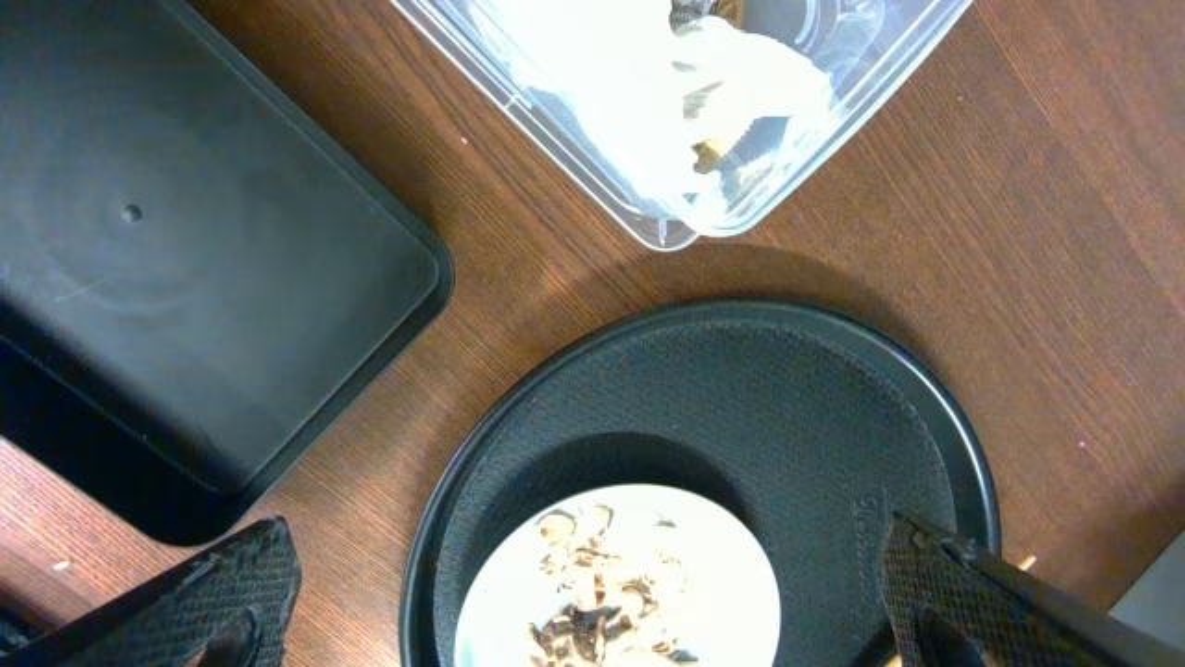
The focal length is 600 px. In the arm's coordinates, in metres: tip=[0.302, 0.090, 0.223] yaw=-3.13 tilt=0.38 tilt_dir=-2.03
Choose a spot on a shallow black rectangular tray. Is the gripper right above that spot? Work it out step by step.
Shallow black rectangular tray: pixel (228, 278)
Going straight down, the gripper lands at: (516, 347)
Offset right in the image ≈ -0.140 m
Offset up in the image ≈ 0.037 m
Image right, in the arm's axes = (cos(yaw), sin(yaw)) = (cos(-3.13), sin(-3.13)) = (-1.000, -0.012)
Image up, in the arm's axes = (-sin(yaw), cos(yaw)) = (0.012, -1.000)
Move = offset right × image right + offset up × image up = -0.140 × (-1.000, -0.012) + 0.037 × (0.012, -1.000) = (0.140, -0.035) m
New position = tip + move = (0.302, 0.090) + (0.140, -0.035) = (0.442, 0.055) m
Length of the move = √(0.140² + (-0.035)²) = 0.144 m
Lined up (within 0.02 m)? 0.144 ≥ 0.02, so no
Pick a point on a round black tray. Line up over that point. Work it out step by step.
Round black tray: pixel (754, 404)
Going straight down, the gripper lands at: (516, 347)
Offset right in the image ≈ 0.137 m
Offset up in the image ≈ -0.036 m
Image right, in the arm's axes = (cos(yaw), sin(yaw)) = (cos(-3.13), sin(-3.13)) = (-1.000, -0.012)
Image up, in the arm's axes = (-sin(yaw), cos(yaw)) = (0.012, -1.000)
Move = offset right × image right + offset up × image up = 0.137 × (-1.000, -0.012) + (-0.036) × (0.012, -1.000) = (-0.137, 0.034) m
New position = tip + move = (0.302, 0.090) + (-0.137, 0.034) = (0.165, 0.124) m
Length of the move = √((-0.137)² + 0.034²) = 0.141 m
Lined up before moving (within 0.02 m)? 0.141 ≥ 0.02, so no
